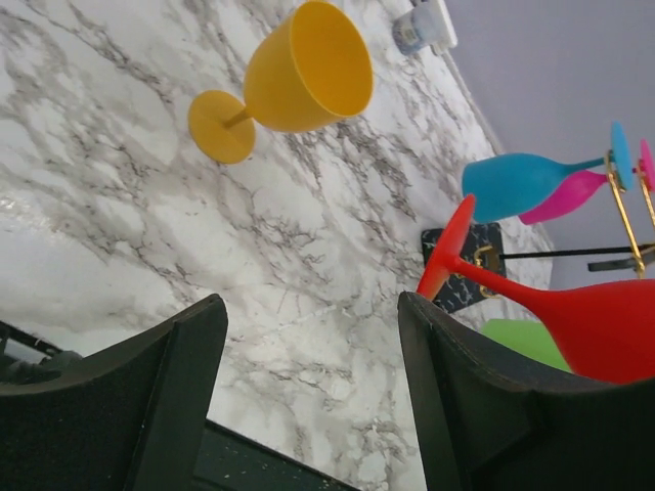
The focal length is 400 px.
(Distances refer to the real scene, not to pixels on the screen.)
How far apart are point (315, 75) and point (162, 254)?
0.671ft

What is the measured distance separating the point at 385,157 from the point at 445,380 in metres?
0.53

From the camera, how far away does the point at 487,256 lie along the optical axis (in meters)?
0.76

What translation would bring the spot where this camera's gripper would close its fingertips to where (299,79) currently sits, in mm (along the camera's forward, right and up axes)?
(116, -14, 132)

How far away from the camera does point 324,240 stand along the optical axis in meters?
0.49

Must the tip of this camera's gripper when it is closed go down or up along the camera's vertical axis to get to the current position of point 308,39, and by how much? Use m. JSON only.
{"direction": "up", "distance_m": 0.183}

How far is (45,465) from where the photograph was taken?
5.8 cm

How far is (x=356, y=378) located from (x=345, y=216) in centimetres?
20.9

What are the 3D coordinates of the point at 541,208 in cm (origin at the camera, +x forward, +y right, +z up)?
(58.3, 30.8, 6.3)

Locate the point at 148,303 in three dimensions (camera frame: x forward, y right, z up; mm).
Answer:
(344, -157, -45)

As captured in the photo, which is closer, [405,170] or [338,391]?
[338,391]

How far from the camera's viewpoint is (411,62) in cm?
66.2

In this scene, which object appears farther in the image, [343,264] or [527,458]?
[343,264]

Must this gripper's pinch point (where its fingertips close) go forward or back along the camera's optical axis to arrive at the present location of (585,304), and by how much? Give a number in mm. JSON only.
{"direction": "forward", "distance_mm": 25}

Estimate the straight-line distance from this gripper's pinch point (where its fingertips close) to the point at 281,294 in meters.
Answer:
0.30

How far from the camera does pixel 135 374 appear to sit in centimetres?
7.9

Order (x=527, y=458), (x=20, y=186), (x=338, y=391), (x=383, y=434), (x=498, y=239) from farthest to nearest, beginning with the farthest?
(x=498, y=239)
(x=383, y=434)
(x=338, y=391)
(x=20, y=186)
(x=527, y=458)

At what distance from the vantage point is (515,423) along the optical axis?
0.194ft

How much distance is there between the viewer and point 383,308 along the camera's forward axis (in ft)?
1.83

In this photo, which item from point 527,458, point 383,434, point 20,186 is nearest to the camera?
point 527,458

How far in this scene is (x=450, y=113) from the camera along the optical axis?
740mm

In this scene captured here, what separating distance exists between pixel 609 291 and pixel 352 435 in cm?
40.0

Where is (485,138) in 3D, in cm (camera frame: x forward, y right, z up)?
(83.6, 32.3, 23.5)

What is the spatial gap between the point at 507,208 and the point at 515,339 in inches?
6.22

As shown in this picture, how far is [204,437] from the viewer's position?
36.7cm

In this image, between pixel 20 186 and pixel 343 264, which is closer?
pixel 20 186

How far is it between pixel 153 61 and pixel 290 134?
0.16m
